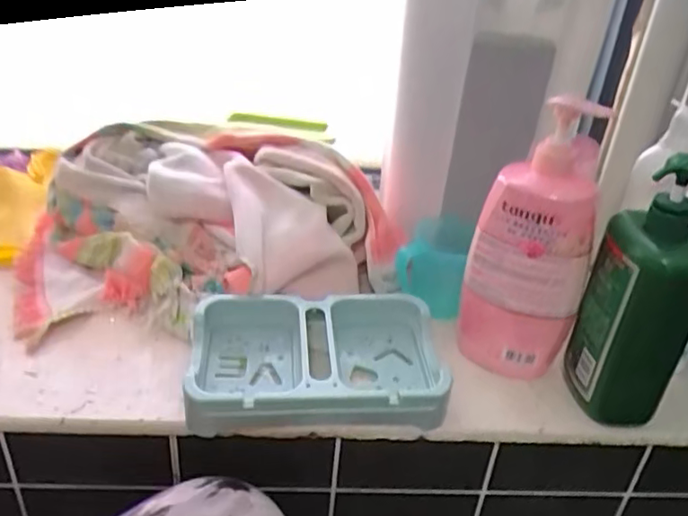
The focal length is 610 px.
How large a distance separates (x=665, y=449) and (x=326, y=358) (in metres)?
0.339

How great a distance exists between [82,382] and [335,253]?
0.290 meters

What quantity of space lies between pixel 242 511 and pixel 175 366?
179 millimetres

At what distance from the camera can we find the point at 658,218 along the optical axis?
0.517m

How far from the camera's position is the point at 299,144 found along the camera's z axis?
0.746 metres

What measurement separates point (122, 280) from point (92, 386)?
0.139 m

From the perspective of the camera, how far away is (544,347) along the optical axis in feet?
1.956

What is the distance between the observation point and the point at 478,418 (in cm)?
56.4

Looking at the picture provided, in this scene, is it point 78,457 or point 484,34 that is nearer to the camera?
point 78,457

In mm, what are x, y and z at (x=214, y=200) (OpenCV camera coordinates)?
(-148, -66, 699)

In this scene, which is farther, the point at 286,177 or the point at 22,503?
the point at 286,177

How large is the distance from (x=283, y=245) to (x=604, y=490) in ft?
1.370

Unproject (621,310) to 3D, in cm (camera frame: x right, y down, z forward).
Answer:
(23.7, 4.5, 52.2)

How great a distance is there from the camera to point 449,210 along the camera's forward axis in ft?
2.628

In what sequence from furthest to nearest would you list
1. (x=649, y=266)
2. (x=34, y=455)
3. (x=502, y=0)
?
(x=502, y=0) > (x=34, y=455) > (x=649, y=266)

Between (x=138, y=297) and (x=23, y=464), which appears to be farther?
(x=138, y=297)

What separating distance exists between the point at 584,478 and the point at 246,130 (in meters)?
0.547

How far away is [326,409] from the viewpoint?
20.95 inches

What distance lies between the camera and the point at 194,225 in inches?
28.26

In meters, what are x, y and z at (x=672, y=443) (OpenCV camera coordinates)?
(0.311, 0.176, 0.579)

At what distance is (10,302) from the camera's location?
66.5 cm

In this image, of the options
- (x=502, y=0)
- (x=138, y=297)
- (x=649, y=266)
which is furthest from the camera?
(x=138, y=297)

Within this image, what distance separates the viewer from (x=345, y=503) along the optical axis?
61.3 centimetres
